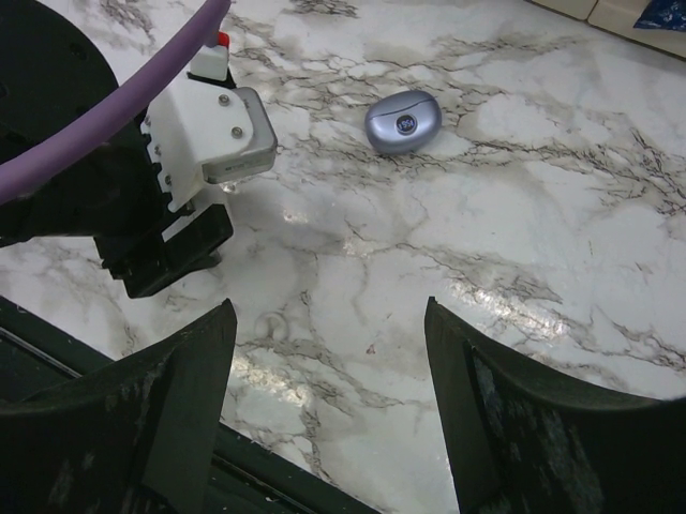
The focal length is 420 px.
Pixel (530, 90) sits 14 in from the camera.
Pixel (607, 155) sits 13 in from the camera.
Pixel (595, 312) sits 13 in from the camera.
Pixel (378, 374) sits 13 in from the camera.
